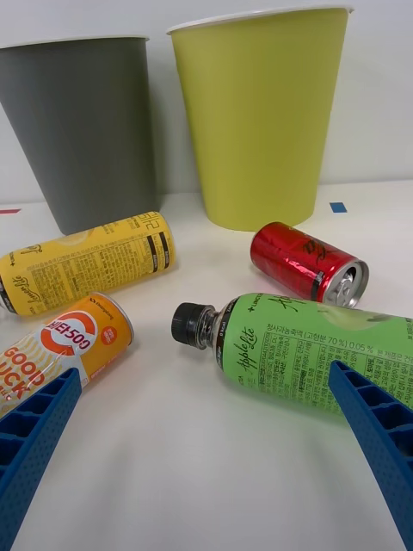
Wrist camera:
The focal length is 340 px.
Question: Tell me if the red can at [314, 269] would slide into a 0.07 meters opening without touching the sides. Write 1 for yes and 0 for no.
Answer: 1

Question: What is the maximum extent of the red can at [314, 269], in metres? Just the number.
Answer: 0.111

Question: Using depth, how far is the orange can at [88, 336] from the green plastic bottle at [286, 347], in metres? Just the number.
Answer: 0.133

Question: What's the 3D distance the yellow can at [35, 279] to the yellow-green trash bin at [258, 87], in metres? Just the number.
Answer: 0.285

